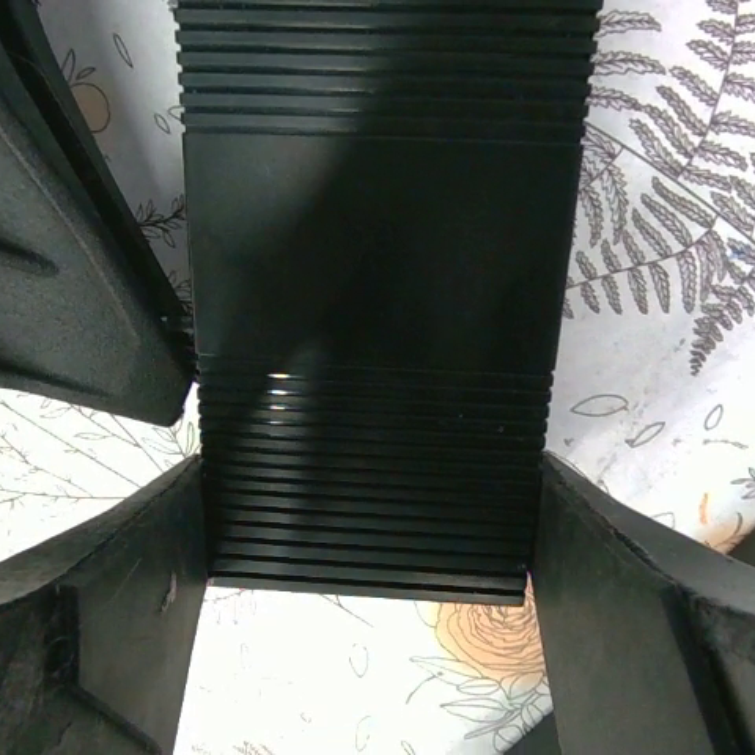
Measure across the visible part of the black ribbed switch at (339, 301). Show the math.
Real size ≈ 6.4 cm
Endpoints: (195, 301), (560, 301)
Size in pixels = 560 − 195 = 365 px
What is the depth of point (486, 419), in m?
0.12
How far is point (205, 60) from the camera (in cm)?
10.8
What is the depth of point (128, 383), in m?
0.13
